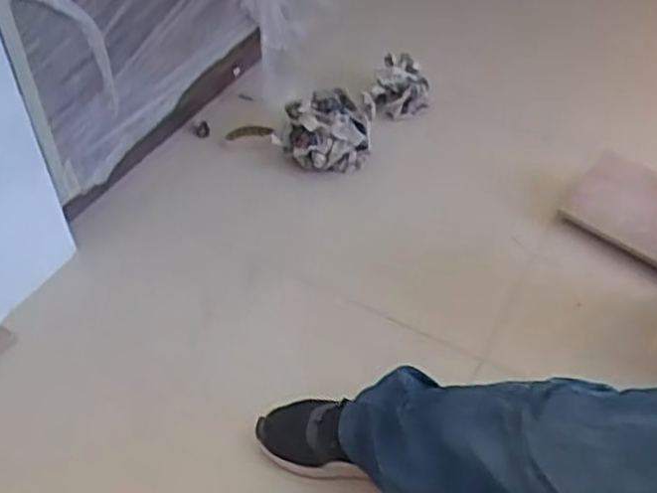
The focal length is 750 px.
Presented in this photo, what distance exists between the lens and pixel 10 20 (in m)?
0.983

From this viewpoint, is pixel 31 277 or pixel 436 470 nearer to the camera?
pixel 436 470

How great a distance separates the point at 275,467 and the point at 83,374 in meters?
0.323

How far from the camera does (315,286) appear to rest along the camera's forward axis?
129.3 centimetres

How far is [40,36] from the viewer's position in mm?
1068

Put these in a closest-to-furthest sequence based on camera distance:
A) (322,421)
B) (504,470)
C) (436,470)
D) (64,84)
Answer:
1. (504,470)
2. (436,470)
3. (322,421)
4. (64,84)

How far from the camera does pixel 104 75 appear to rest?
117.0 centimetres

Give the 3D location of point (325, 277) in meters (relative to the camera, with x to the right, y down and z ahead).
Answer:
(-0.005, 0.054, 1.295)

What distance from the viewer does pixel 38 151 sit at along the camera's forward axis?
3.770 feet

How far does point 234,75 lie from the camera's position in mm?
1612

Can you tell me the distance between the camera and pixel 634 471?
0.545 metres

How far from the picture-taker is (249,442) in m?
1.059

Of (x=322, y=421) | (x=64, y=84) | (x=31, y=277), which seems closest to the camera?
(x=322, y=421)

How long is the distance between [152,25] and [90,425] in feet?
2.051

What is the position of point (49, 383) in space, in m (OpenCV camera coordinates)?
(-0.408, 0.200, 1.107)

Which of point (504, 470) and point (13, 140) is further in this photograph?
point (13, 140)

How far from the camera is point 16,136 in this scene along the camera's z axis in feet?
3.697

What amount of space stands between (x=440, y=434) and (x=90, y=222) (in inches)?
29.52

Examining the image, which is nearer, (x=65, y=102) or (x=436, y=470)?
(x=436, y=470)

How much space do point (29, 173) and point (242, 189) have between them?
474 millimetres

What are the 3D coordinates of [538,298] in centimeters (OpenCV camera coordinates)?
(36.3, 9.0, 129.6)

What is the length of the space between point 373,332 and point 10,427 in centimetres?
57.7

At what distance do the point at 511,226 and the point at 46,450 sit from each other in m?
0.856
